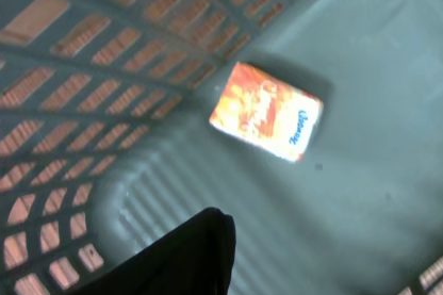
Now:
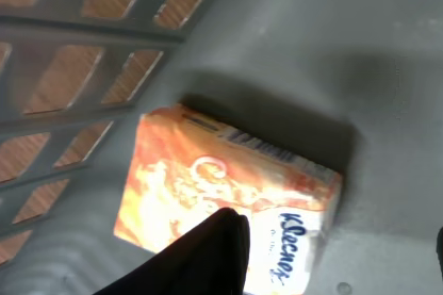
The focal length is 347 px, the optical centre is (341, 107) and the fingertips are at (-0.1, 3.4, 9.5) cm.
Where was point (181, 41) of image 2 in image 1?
[258, 35]
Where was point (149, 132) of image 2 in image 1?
[241, 69]
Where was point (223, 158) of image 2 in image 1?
[275, 81]
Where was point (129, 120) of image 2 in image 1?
[222, 70]
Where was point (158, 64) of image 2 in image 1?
[246, 42]
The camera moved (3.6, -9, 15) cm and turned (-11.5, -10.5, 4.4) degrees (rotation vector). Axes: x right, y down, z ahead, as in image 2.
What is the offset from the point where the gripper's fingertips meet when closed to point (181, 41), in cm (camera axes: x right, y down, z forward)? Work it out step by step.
Match in image 1: (258, 35)
Lens distortion: small
Without the rotation = (258, 35) rotated by (11.5, 10.5, -4.4) degrees = (312, -34)
Disparity in x = 312 - 181 = 131 px
Pixels from centre = 312 - 341 = -29 px
Depth = (focal length * move right - pixels from centre * move ahead) / disparity = (347 * 3.6 - (-29) * 15) / 131 = (1249.2 - (-435)) / 131 = 1684.2 / 131 = 12.9 cm
Right of the camera = (x - centre x) * depth / focal length = (181 - 341) * 12.9 / 347 = -5.9 cm
Down from the camera = (y - centre y) * depth / focal length = (41 - 107) * 12.9 / 347 = -2.5 cm
From the fingertips = (right, down, depth) - fingertips = (-5.9, -2.5, 12.9) - (-0.1, 3.4, 9.5) = (-5.8, -5.9, 3.4) cm
Between the fingers? no
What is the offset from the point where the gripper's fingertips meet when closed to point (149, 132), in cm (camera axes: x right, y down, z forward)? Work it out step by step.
Match in image 1: (241, 69)
Lens distortion: small
Without the rotation = (241, 69) rotated by (11.5, 10.5, -4.4) degrees = (299, 4)
Disparity in x = 299 - 149 = 150 px
Pixels from centre = 299 - 341 = -42 px
Depth = (focal length * move right - pixels from centre * move ahead) / disparity = (347 * 3.6 - (-42) * 15) / 150 = (1249.2 - (-630)) / 150 = 1879.2 / 150 = 12.5 cm
Right of the camera = (x - centre x) * depth / focal length = (149 - 341) * 12.5 / 347 = -6.9 cm
Down from the camera = (y - centre y) * depth / focal length = (132 - 107) * 12.5 / 347 = 0.9 cm
From the fingertips = (right, down, depth) - fingertips = (-6.9, 0.9, 12.5) - (-0.1, 3.4, 9.5) = (-6.8, -2.5, 3.0) cm
Between the fingers? no
